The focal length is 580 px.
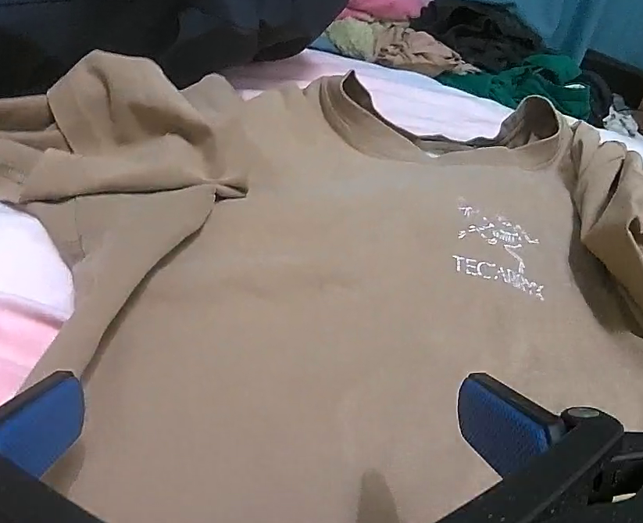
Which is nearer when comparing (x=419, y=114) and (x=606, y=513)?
(x=606, y=513)

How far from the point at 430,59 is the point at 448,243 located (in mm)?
1089

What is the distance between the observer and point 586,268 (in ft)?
1.16

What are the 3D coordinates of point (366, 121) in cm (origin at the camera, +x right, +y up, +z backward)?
(3.8, 11.6, -47.6)

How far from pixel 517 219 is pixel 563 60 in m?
1.23

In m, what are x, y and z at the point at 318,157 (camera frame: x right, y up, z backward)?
(-0.002, 0.075, -0.417)

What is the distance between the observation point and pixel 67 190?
28.6cm

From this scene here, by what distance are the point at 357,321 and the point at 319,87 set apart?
29.5 cm

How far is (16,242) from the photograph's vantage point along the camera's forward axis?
0.26 m

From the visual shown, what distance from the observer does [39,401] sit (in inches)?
4.34

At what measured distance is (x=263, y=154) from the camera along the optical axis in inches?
15.54

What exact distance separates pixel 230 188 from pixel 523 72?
49.30 inches

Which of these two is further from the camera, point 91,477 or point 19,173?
point 19,173

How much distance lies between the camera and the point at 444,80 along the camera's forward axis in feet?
4.37

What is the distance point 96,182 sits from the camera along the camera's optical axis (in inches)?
11.55

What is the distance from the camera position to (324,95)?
0.49 metres

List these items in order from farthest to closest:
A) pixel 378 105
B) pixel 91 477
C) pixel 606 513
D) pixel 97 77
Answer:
pixel 378 105
pixel 97 77
pixel 91 477
pixel 606 513

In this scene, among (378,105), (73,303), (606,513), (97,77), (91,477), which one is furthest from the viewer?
(378,105)

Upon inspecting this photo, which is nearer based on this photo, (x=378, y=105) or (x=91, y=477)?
(x=91, y=477)

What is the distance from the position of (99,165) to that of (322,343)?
0.16 m

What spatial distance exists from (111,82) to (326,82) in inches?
8.46

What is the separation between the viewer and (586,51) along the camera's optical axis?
1718mm

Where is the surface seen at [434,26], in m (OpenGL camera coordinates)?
(0.303, 0.607, -1.410)
